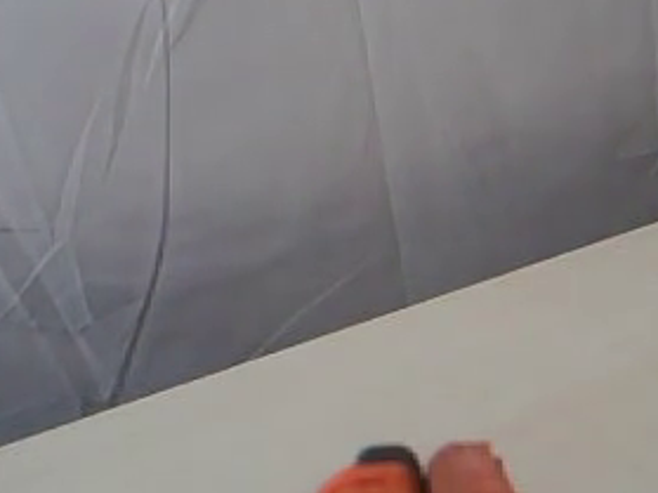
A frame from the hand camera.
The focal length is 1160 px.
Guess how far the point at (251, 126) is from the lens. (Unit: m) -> 0.864 metres
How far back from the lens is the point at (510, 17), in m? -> 0.893 metres
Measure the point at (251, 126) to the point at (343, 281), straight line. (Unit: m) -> 0.161 metres
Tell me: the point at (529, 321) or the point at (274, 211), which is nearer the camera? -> the point at (529, 321)
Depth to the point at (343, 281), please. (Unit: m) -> 0.948 metres
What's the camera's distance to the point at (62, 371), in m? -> 0.899 metres
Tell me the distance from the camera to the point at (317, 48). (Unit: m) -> 0.853 metres
